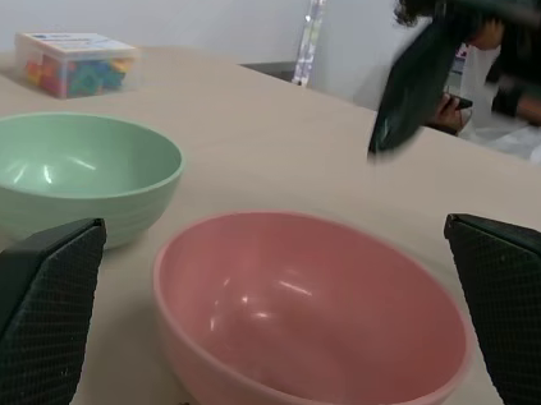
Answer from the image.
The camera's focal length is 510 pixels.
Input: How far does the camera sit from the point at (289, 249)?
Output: about 28.5 centimeters
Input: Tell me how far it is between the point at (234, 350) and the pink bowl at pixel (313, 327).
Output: about 4.6 centimeters
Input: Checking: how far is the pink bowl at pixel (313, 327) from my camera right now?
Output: about 27.0 centimeters
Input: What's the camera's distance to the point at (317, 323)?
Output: about 27.3 centimeters
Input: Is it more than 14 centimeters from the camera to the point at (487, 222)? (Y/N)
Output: N
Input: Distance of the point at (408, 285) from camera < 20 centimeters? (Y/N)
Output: N
